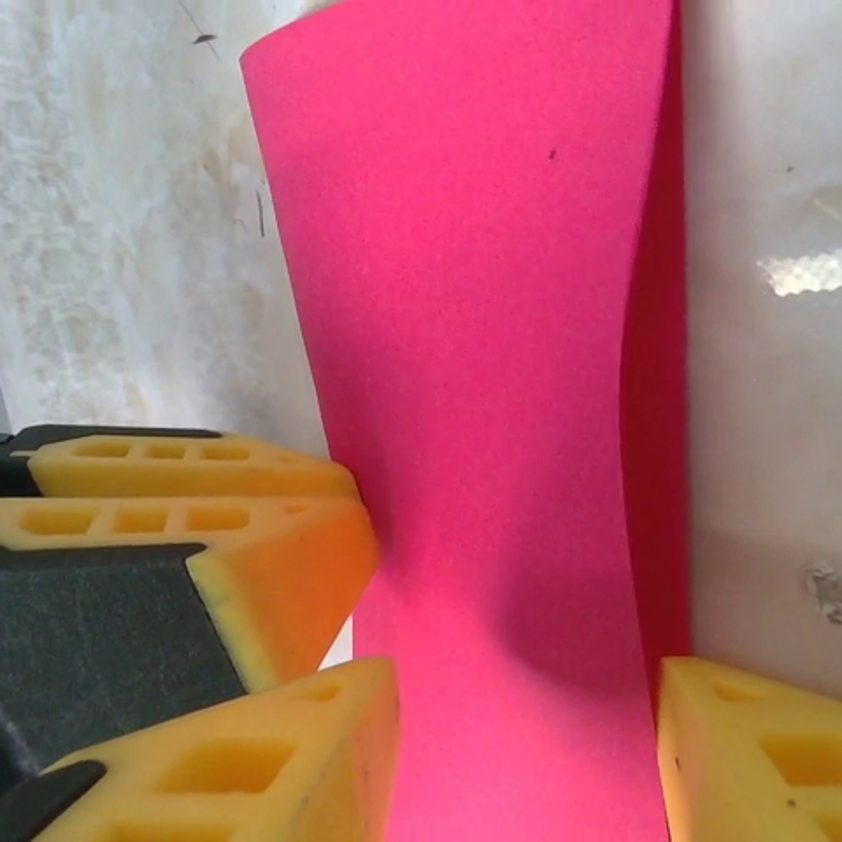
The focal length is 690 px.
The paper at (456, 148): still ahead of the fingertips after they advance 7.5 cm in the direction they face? no
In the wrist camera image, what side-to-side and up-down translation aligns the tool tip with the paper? 1.1 cm to the left and 6.5 cm up
